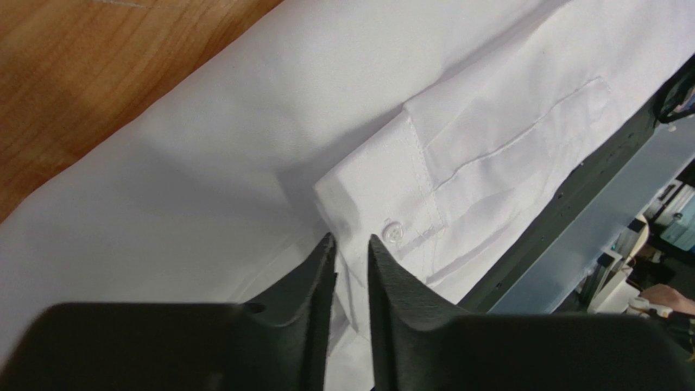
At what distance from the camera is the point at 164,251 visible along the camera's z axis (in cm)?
12.3

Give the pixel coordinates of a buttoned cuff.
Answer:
[392,207]

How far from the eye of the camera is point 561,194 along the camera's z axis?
0.379m

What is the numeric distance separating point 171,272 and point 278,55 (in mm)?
86

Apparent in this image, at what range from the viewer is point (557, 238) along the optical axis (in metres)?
0.453

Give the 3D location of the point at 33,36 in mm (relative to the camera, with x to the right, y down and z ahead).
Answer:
(-74, -38, 82)

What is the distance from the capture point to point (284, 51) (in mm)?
109

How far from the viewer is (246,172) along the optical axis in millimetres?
126

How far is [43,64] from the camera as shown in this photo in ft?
0.279

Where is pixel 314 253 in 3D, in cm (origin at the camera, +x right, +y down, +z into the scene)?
(-1.3, 1.8, 11.8)

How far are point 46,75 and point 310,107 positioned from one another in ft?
0.238

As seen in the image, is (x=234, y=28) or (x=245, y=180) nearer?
(x=234, y=28)

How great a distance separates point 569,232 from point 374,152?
43.6cm

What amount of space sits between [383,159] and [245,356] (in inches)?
5.24

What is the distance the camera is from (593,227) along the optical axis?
1.863ft

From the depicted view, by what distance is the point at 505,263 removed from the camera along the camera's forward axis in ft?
1.257

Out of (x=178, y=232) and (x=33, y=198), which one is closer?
(x=33, y=198)
